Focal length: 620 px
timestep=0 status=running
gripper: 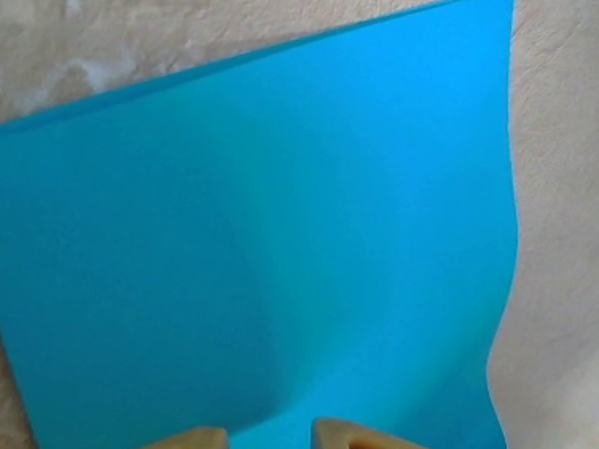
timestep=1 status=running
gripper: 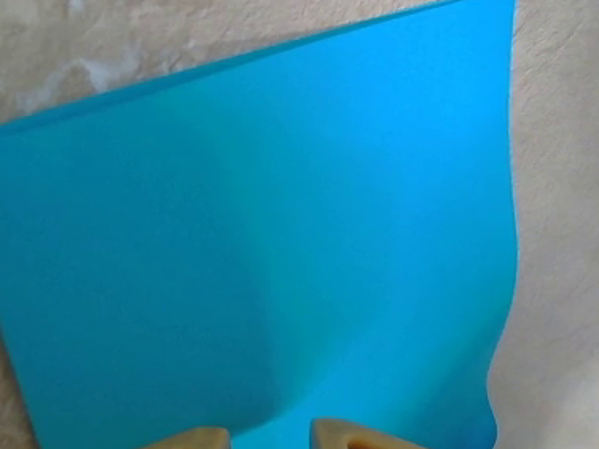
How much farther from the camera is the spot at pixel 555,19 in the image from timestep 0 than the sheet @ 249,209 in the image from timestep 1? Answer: 1.7 in
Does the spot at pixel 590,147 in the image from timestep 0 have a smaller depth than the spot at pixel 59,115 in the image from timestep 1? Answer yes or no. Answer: No
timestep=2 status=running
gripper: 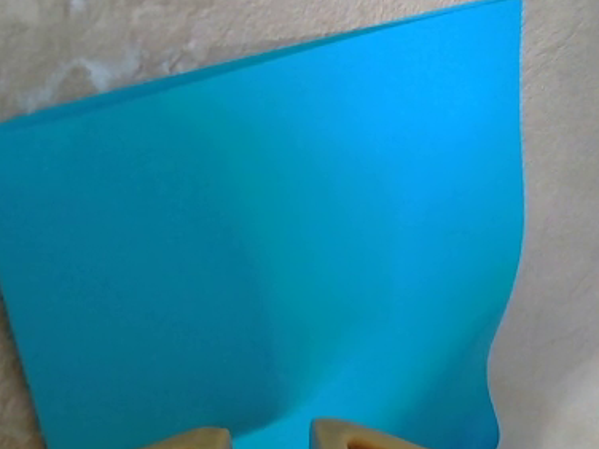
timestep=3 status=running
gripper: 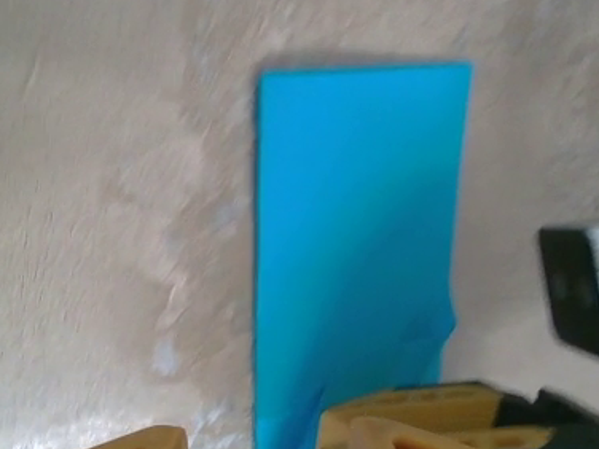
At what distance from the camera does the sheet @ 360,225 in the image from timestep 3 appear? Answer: About 8.0 in
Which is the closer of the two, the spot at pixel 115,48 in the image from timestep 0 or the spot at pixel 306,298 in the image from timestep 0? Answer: The spot at pixel 115,48 in the image from timestep 0
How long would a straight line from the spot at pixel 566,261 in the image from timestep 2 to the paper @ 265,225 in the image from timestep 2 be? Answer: About 4.2 in
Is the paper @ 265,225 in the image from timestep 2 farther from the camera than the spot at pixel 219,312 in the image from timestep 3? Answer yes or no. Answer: No
